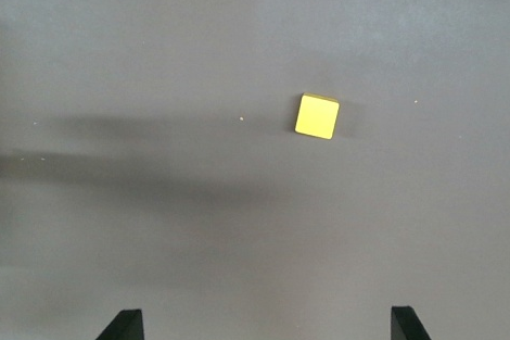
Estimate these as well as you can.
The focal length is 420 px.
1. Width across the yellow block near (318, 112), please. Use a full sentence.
The physical width of the yellow block near (318, 112) comes out to 5.0 centimetres.
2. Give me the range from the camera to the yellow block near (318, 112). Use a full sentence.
The yellow block near (318, 112) is at a depth of 54.8 centimetres.
